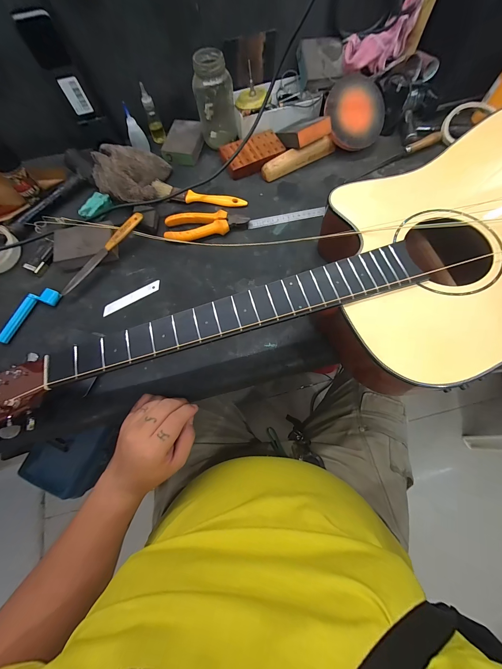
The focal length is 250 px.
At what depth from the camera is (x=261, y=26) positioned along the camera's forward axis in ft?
1.437

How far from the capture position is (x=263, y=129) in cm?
51.0

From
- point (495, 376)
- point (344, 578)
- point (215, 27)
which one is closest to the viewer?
point (344, 578)

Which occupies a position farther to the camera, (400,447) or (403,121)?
(403,121)

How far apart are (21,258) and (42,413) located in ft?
0.986

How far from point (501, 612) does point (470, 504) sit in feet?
1.008

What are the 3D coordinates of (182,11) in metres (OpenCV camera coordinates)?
(-0.113, -0.534, 0.414)

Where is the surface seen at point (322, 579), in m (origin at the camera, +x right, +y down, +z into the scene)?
(0.063, 0.214, 0.218)

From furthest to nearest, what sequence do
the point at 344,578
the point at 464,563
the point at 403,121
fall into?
the point at 464,563 > the point at 403,121 > the point at 344,578

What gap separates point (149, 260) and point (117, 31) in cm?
35.7

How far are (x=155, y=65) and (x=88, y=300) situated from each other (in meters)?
0.441

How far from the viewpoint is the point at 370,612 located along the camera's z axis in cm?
19.2

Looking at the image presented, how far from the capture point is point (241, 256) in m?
0.446

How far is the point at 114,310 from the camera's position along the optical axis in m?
0.418

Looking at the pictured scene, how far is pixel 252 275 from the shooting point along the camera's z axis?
0.433 m

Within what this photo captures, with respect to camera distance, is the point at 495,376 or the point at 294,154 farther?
the point at 495,376

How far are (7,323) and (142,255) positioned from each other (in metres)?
0.236

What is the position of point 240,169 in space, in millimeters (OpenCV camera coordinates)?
(-20, -324, 491)

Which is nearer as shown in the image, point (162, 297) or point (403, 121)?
point (162, 297)

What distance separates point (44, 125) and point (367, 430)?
2.870ft

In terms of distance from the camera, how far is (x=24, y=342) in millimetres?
420

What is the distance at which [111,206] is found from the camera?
476mm

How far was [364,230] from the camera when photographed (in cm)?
32.5
